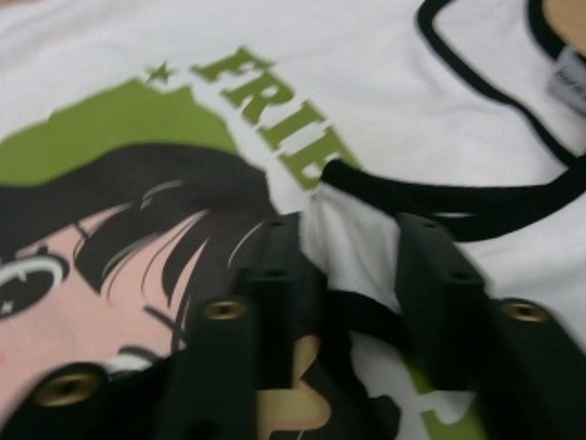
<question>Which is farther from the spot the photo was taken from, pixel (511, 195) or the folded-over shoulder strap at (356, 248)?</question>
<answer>Pixel (511, 195).</answer>
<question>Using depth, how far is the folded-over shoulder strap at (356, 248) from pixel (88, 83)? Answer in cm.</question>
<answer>13.5 centimeters.</answer>
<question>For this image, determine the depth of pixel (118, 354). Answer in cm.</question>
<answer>10.7 centimeters.</answer>
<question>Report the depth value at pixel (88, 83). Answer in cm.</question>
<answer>16.3 centimeters.</answer>
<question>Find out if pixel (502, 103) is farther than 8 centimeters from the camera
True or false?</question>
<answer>True.</answer>
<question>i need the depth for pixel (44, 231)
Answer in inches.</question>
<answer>5.0 inches.</answer>
